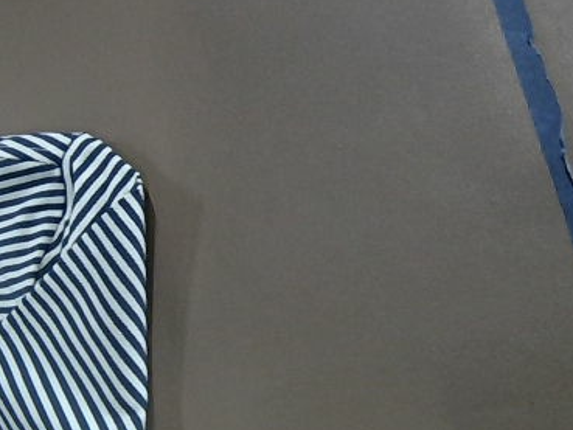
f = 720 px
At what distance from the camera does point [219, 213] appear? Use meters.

0.295 m

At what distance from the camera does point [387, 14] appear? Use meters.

0.288 m

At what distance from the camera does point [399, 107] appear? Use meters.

0.278 m

